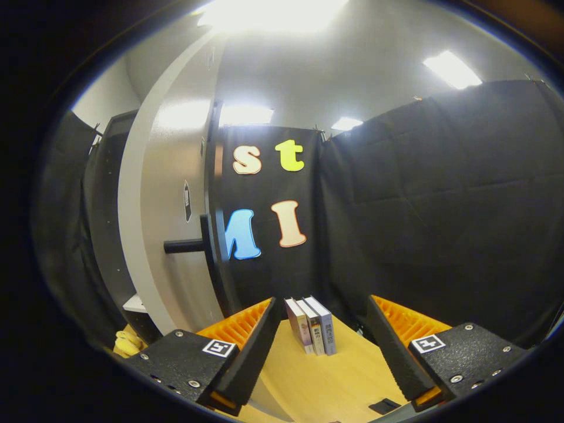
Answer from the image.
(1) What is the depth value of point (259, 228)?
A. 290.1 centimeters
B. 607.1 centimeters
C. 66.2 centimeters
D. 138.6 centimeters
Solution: D. 138.6 centimeters
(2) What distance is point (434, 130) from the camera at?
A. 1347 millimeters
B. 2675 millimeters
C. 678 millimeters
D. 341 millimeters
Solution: C. 678 millimeters
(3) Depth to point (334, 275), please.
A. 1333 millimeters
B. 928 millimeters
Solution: A. 1333 millimeters
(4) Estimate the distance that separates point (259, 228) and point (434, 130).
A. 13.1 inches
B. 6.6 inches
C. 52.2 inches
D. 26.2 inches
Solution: C. 52.2 inches
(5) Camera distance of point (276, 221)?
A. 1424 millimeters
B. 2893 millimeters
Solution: A. 1424 millimeters
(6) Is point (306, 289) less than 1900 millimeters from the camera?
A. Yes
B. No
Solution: A. Yes
